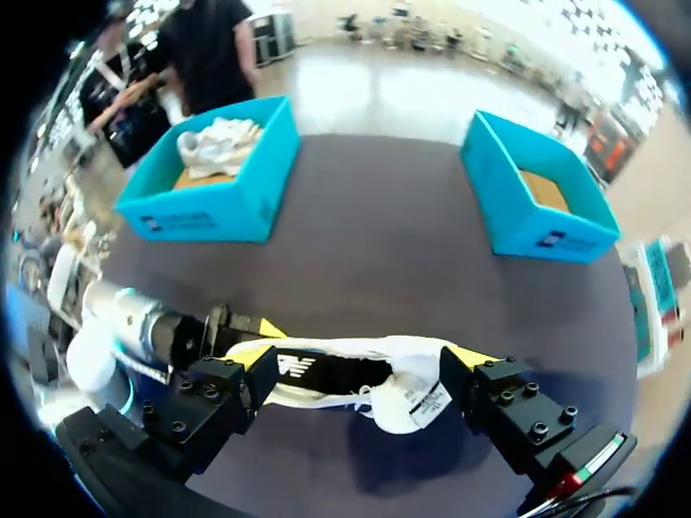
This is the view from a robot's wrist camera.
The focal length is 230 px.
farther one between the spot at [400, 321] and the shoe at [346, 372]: spot at [400, 321]
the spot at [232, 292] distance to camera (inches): 13.0
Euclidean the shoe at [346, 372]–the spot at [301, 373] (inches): 2.2
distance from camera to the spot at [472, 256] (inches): 14.5
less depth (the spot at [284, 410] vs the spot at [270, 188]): spot at [284, 410]
